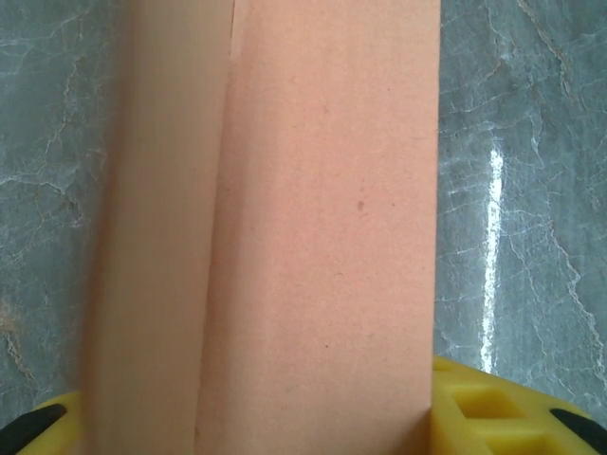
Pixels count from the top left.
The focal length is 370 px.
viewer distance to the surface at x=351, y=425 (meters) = 0.061
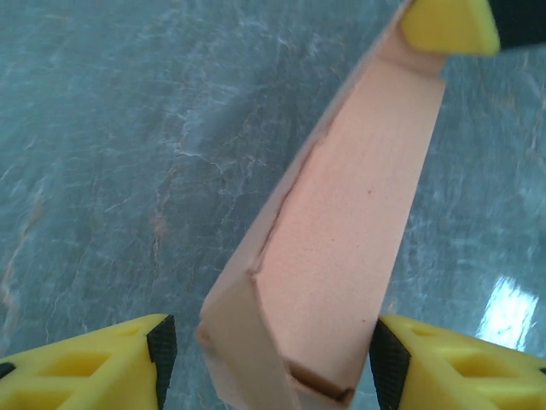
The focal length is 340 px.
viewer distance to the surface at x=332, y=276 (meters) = 0.089
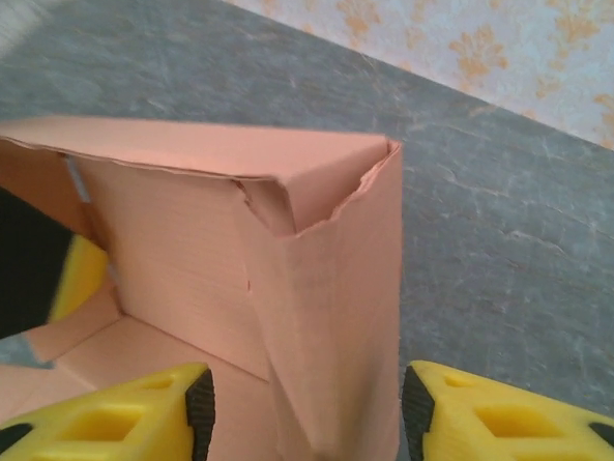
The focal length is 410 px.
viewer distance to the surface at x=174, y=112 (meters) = 0.390
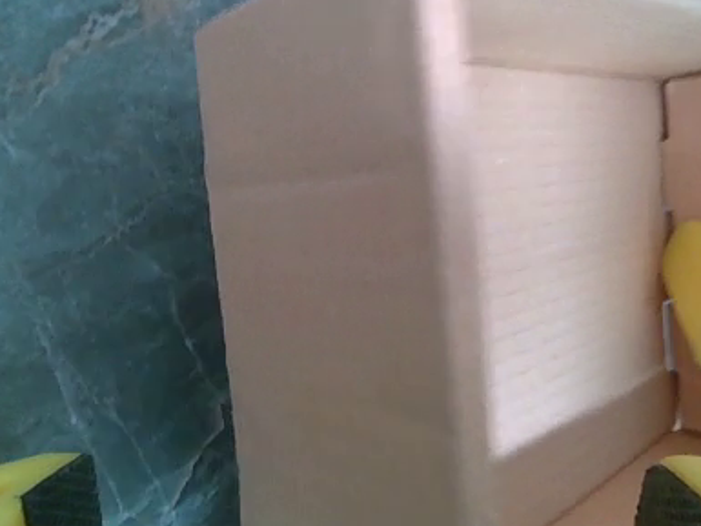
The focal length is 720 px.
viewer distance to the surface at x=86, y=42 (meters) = 0.111
